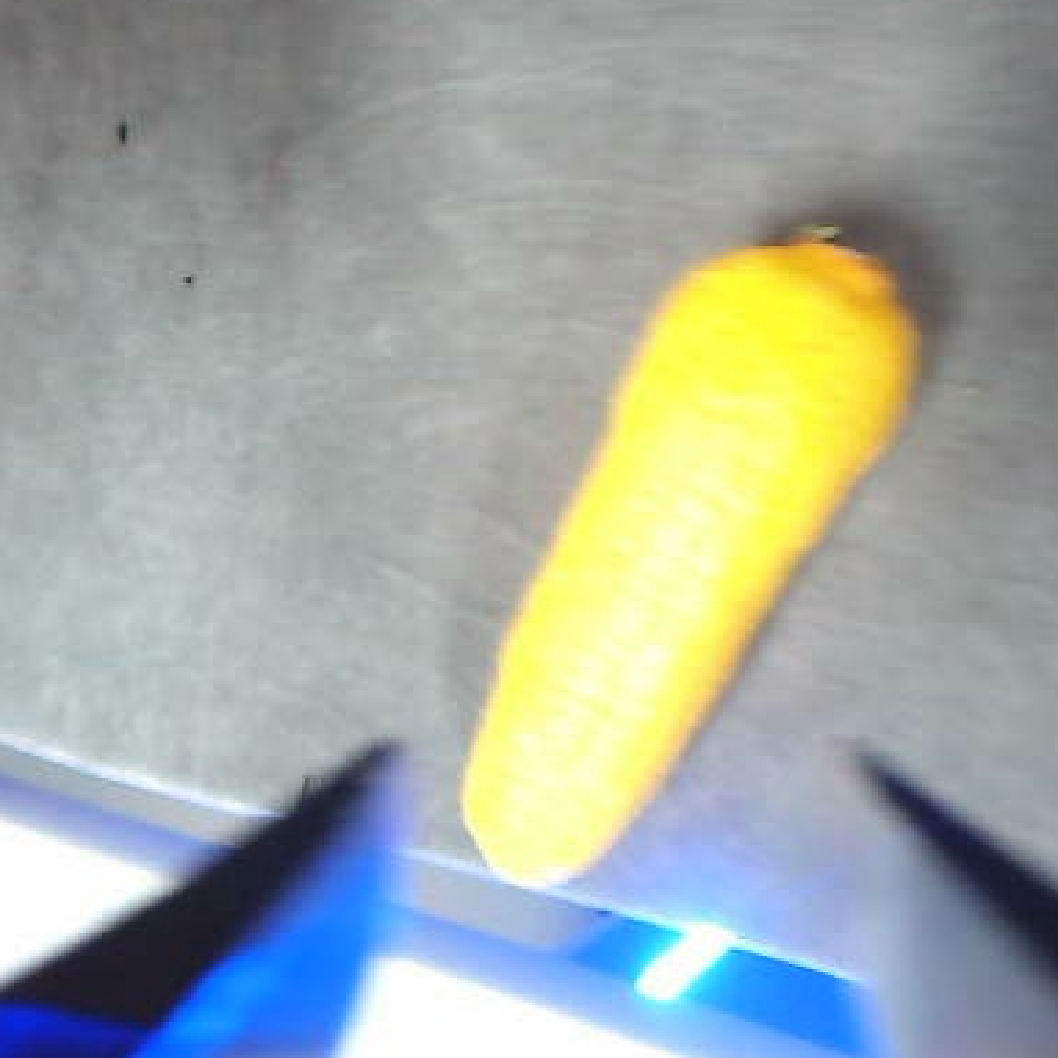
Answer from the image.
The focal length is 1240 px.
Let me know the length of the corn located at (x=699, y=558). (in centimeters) 13.4 cm
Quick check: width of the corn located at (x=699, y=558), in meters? 0.043 m
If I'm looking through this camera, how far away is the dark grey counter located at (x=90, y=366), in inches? 12.0 in
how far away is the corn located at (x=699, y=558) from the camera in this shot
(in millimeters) 219 mm
